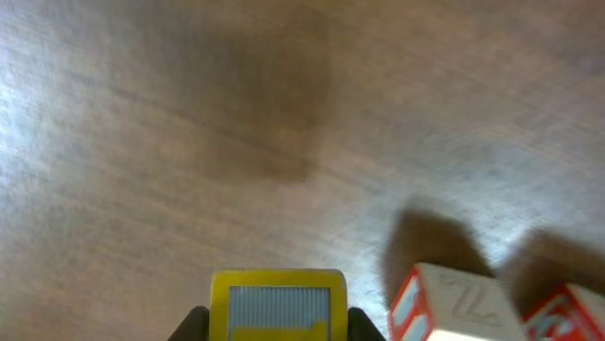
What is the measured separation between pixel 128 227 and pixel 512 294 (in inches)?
5.57

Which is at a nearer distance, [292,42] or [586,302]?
[292,42]

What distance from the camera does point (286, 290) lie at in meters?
0.080

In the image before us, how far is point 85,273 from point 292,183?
0.097m

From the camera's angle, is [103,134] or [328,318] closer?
[328,318]

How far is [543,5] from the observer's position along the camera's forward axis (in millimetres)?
99

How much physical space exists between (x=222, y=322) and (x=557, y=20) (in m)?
0.107

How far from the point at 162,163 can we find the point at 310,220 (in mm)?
53

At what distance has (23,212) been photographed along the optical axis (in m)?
0.138

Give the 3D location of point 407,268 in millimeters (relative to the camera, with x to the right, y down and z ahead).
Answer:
(37, 35, 139)

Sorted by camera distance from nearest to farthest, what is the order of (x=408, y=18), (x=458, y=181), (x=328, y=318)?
(x=328, y=318), (x=408, y=18), (x=458, y=181)

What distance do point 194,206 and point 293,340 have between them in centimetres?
7.0

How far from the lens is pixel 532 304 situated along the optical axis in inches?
5.63

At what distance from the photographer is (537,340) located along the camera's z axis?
138 mm

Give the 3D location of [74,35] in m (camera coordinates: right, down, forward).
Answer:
(-0.065, -0.039, 0.108)

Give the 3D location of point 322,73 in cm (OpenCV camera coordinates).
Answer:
(0.5, -2.7, 10.9)

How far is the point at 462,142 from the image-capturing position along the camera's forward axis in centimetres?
11.6

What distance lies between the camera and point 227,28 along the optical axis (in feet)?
0.344

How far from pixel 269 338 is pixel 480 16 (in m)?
0.091

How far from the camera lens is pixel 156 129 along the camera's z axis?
12.0 centimetres

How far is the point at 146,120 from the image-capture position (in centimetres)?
11.9

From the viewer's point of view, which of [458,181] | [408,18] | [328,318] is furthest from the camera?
[458,181]
